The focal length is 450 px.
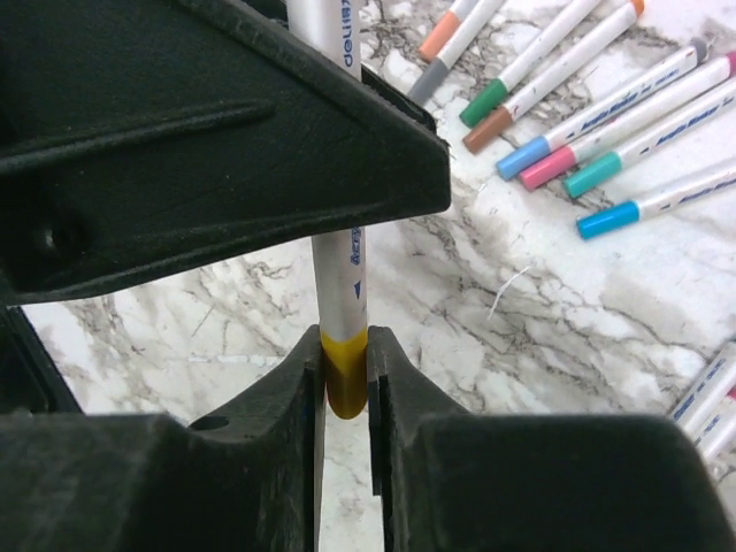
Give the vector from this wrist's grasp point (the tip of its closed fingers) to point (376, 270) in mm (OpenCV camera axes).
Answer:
(11, -23, 149)

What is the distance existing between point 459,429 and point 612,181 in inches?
10.48

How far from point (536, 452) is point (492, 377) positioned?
0.809ft

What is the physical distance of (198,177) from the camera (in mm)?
80

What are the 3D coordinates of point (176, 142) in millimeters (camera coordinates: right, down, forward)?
(-33, -23, 77)

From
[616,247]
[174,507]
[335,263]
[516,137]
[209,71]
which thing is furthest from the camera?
[516,137]

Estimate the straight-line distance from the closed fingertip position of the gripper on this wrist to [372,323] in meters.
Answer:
0.147

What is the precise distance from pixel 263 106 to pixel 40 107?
3.6 centimetres

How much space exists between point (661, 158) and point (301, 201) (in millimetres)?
246

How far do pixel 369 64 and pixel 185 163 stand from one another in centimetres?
27.0

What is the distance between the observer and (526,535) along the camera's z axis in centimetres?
3.0

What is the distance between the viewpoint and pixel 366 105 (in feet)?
0.252

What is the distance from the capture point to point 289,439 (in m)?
0.066

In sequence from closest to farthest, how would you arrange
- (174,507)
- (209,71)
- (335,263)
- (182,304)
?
(174,507), (209,71), (335,263), (182,304)

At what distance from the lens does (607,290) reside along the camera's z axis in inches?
9.90

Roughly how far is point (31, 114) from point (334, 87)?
1.96 inches

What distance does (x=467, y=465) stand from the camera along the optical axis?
3.2 cm

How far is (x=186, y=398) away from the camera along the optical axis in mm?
338

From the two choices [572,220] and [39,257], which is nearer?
[39,257]

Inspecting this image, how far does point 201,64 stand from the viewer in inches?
2.84

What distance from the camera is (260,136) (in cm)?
7.8

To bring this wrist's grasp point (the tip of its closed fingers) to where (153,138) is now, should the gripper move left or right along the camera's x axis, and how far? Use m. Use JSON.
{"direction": "left", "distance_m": 0.029}

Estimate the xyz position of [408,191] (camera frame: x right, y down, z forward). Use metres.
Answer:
(0.007, -0.016, 0.085)

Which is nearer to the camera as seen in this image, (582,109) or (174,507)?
(174,507)

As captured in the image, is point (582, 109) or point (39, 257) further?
point (582, 109)

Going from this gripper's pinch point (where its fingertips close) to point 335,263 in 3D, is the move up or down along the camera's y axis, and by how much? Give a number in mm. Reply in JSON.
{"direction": "up", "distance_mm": 22}

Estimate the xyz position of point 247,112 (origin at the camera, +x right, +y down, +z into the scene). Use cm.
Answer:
(-2.0, -2.8, 7.5)
